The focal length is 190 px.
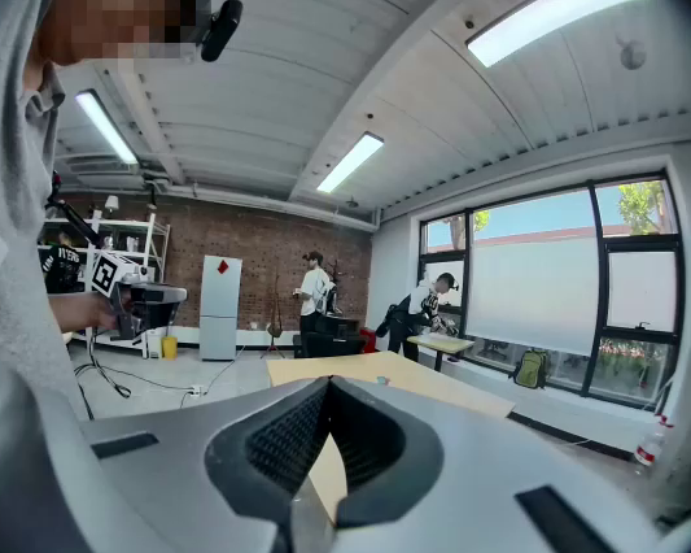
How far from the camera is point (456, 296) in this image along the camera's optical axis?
9.065 feet

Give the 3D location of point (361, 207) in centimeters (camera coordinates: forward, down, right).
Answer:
(380.5, -138.3, 31.7)

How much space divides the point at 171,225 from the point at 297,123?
2.557m

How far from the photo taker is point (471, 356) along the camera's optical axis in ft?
7.859

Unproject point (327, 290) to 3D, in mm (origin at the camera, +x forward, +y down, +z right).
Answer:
(2504, 176, -233)

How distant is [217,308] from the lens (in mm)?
2330

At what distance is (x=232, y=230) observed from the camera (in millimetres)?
2944

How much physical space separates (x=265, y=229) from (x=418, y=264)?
274.0cm

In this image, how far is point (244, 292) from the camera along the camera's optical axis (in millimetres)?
3030

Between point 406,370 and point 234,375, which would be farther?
point 234,375

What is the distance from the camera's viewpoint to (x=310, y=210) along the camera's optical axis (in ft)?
10.328

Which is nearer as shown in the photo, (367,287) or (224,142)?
(224,142)

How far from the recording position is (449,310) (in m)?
2.840

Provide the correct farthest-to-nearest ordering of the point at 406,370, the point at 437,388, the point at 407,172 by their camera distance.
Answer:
the point at 407,172, the point at 406,370, the point at 437,388

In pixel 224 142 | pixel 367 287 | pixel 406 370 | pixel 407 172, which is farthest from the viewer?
pixel 367 287

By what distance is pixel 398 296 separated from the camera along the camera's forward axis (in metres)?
3.394

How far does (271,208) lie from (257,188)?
0.565 meters

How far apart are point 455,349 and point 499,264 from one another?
1319 millimetres

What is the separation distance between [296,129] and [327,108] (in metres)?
0.451

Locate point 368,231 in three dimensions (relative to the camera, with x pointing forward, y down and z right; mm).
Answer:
(4185, -966, 508)

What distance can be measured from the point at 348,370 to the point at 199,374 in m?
2.053

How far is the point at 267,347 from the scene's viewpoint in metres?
3.160

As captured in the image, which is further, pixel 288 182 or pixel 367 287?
pixel 367 287
